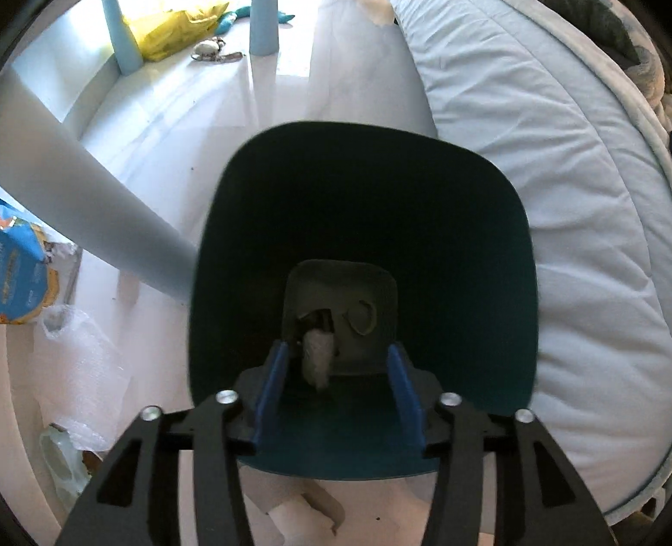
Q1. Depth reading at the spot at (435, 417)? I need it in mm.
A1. about 70 millimeters

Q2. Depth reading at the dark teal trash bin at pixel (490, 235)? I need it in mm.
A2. about 197 millimeters

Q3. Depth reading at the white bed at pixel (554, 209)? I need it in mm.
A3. about 144 millimeters

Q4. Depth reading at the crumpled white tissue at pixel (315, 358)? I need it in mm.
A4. about 336 millimeters

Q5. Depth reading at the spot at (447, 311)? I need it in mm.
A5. about 266 millimeters

